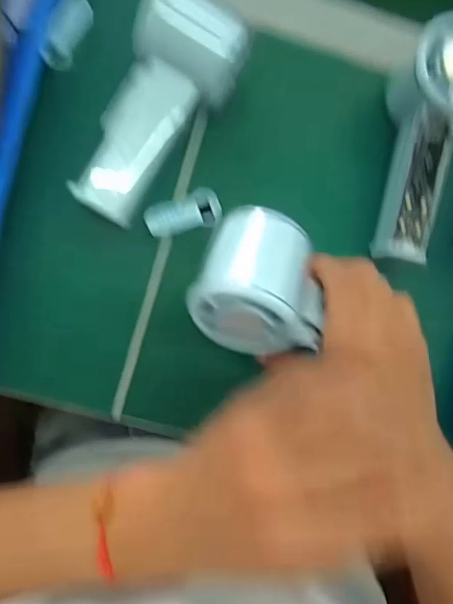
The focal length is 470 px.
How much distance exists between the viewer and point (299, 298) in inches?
9.69

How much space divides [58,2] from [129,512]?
318 mm

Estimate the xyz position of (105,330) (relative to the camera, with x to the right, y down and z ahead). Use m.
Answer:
(-0.102, 0.024, 0.395)

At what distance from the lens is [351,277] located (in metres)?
0.252

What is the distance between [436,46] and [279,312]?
20.5 centimetres

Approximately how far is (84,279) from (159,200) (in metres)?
0.108

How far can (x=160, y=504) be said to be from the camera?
22.2 cm

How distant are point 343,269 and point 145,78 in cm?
17.2

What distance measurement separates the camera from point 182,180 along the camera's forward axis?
32.8cm

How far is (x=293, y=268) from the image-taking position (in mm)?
251

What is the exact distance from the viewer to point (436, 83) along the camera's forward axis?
0.291 meters

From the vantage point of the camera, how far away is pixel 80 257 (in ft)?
1.265

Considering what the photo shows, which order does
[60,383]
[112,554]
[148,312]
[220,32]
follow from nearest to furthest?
[112,554]
[220,32]
[148,312]
[60,383]

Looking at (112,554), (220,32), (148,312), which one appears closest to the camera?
(112,554)

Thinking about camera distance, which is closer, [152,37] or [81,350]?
[152,37]

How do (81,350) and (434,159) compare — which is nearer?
(434,159)

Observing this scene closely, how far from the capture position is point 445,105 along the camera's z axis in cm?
29.4

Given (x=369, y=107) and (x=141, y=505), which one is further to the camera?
(x=369, y=107)

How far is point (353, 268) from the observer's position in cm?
25.6

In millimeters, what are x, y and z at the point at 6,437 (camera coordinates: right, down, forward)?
(-209, 129, 450)

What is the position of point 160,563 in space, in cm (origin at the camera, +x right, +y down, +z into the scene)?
(-3.0, 12.1, 21.6)

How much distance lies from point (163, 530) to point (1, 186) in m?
0.218

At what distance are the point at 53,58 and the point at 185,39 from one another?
0.098 m
